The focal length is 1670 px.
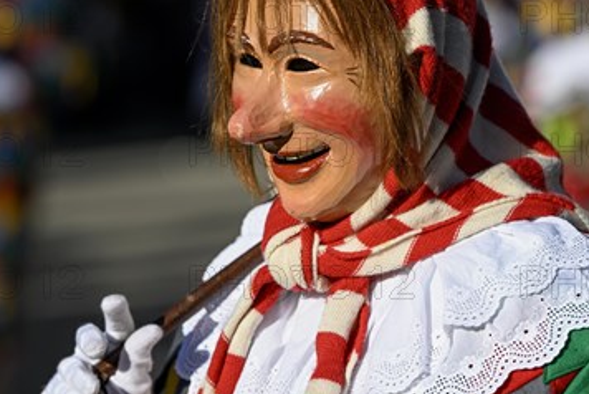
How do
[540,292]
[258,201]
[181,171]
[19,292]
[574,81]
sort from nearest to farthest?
[540,292], [258,201], [574,81], [19,292], [181,171]

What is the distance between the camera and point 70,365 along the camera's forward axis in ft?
7.23

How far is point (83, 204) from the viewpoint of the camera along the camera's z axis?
11.7m

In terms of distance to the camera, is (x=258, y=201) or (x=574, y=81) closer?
(x=258, y=201)

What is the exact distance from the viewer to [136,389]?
223cm

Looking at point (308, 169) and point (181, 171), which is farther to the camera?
point (181, 171)

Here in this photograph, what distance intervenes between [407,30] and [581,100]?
11.2ft

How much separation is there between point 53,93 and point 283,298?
5941 millimetres

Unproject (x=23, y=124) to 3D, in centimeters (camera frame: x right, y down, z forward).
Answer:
(-102, -27, 635)

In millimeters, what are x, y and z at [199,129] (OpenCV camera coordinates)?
(-141, -99, 2488)

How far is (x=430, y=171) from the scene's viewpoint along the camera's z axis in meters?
2.02

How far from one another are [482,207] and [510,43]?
15.7 feet

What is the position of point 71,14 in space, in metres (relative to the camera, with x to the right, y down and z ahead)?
(-1.69, -1.39, 12.82)

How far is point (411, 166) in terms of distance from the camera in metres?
1.99

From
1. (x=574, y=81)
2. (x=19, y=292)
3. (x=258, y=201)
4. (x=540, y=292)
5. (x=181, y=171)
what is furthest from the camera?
(x=181, y=171)

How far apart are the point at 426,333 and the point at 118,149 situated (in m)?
12.4

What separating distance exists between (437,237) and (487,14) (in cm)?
32

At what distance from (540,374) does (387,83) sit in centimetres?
38

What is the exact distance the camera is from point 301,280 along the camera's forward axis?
2067 mm

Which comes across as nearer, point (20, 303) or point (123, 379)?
point (123, 379)

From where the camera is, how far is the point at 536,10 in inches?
230

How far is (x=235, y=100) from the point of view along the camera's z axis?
6.85ft

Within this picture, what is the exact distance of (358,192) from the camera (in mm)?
2040
